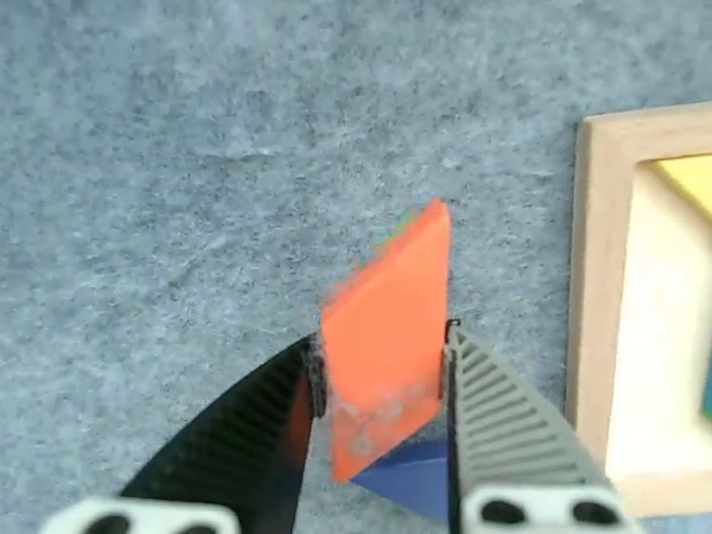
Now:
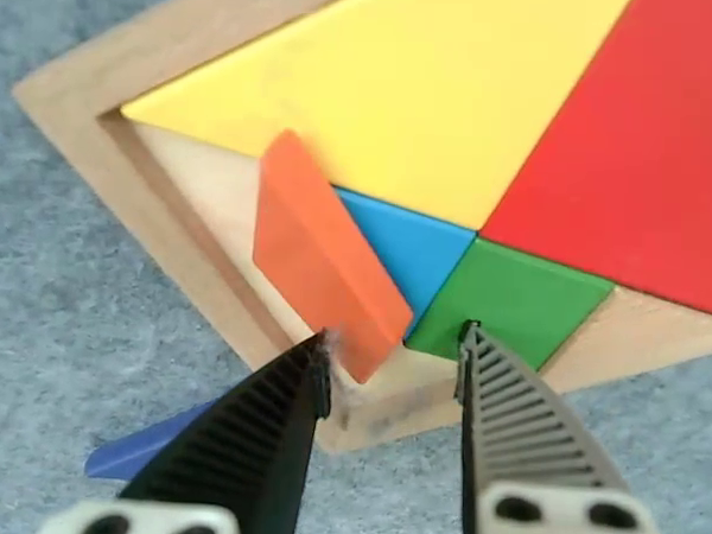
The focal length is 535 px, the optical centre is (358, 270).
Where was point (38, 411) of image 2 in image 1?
hidden
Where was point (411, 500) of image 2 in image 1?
out of view
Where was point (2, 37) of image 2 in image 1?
[591, 83]
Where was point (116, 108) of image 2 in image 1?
[656, 160]
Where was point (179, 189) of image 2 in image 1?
[629, 231]
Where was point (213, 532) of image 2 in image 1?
on the gripper
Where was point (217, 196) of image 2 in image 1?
[651, 246]
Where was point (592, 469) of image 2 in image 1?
on the gripper
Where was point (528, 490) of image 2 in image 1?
on the gripper
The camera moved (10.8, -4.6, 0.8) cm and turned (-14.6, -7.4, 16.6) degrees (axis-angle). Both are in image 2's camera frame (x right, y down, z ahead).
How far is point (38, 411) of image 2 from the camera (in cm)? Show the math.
Same point in image 1: hidden, so can't triangulate
Depth ≈ 15.4 cm
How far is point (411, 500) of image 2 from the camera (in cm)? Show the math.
Same point in image 1: out of view, so can't triangulate
Depth ≈ 19.0 cm
